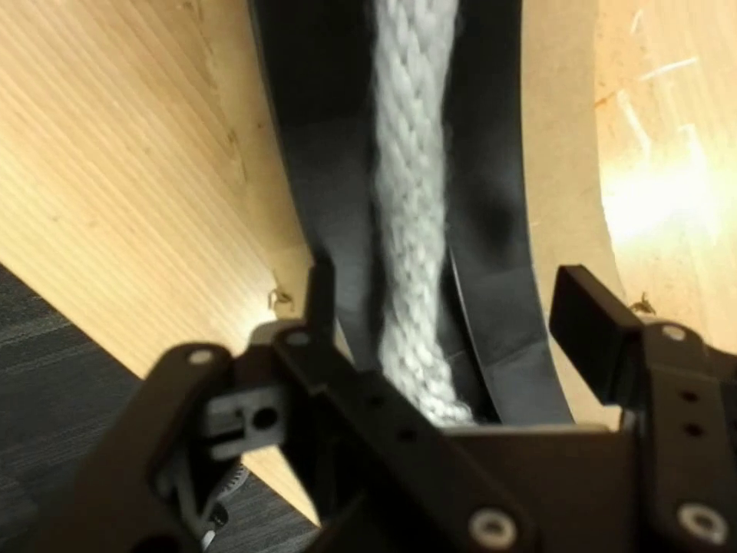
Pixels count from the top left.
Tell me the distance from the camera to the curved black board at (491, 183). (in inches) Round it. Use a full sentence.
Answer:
The curved black board at (491, 183) sits 6 inches from the camera.
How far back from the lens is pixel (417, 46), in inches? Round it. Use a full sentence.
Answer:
In camera coordinates, pixel (417, 46) has a depth of 5 inches.
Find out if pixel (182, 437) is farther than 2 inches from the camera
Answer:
yep
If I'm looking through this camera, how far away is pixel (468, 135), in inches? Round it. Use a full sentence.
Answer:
The distance between the lens and pixel (468, 135) is 6 inches.
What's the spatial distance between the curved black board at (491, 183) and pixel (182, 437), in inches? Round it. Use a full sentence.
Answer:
From the curved black board at (491, 183) to pixel (182, 437) it is 4 inches.
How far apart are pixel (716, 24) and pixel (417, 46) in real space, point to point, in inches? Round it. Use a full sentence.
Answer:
Pixel (716, 24) and pixel (417, 46) sit about 7 inches from each other.
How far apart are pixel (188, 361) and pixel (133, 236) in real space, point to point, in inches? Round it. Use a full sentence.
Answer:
The direct distance between pixel (188, 361) and pixel (133, 236) works out to 5 inches.
